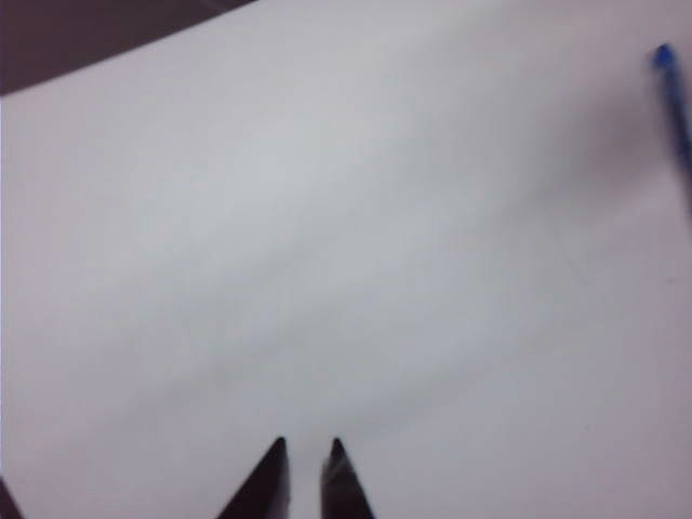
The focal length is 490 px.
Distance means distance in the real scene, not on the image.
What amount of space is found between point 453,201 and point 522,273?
0.196 feet

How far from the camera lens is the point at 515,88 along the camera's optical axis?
0.30 metres

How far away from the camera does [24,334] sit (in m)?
0.27

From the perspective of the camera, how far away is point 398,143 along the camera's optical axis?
11.63 inches

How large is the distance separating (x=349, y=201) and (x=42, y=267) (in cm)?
17.6

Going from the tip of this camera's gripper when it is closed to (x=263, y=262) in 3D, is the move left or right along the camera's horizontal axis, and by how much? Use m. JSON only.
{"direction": "left", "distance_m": 0.044}

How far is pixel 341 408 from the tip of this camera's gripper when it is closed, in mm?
195

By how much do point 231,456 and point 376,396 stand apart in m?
0.09

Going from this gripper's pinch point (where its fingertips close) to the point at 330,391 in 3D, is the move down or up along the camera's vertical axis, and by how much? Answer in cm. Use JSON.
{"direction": "down", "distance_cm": 3.8}

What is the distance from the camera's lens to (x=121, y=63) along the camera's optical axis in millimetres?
284

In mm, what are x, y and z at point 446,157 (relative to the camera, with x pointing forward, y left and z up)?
(297, -55, 63)

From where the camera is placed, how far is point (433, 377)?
0.29 metres

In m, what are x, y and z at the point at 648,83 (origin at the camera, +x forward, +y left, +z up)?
(0.307, -0.183, 0.110)

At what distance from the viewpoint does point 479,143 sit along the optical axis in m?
0.30

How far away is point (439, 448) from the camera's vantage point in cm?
28.7

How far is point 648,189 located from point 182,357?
29.6 centimetres

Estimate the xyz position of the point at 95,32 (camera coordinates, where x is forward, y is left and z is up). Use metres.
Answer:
(0.284, 0.150, 0.131)

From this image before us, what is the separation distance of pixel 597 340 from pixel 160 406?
25.8 centimetres

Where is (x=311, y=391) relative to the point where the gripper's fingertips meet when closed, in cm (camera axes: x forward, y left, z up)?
(18.8, 1.6, -3.8)

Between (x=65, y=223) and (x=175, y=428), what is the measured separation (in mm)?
131

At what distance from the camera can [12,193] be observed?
27.5 cm

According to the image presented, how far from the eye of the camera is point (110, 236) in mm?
279
